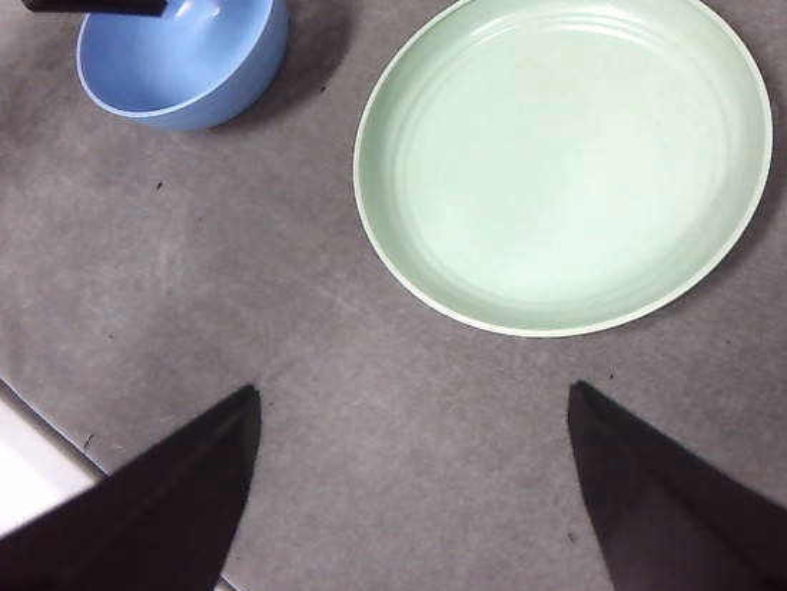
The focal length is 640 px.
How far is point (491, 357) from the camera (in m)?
0.317
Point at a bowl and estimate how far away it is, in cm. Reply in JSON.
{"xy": [188, 29], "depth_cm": 43.8}
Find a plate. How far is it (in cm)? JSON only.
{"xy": [565, 145], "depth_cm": 34.0}
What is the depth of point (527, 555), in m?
0.282
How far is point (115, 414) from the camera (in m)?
0.367
